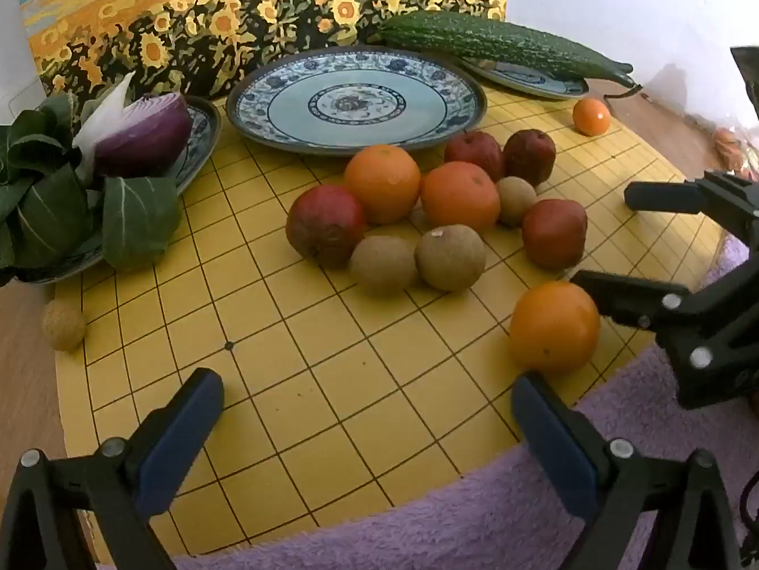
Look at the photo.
Which would be the incorrect pick if the instruction was 'take the one on the right in this view', the red apple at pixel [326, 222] or the cucumber?
the red apple
Asked which side of the cucumber the red apple is on, which answer would be a lie, left or right?
right
At a constant speed, which of the small orange at pixel [382, 175] or the cucumber would the camera reach sooner if heading straight for it?
the small orange
Which would a lidar pulse from the camera bounce back from sooner: the red apple or the cucumber?
the red apple
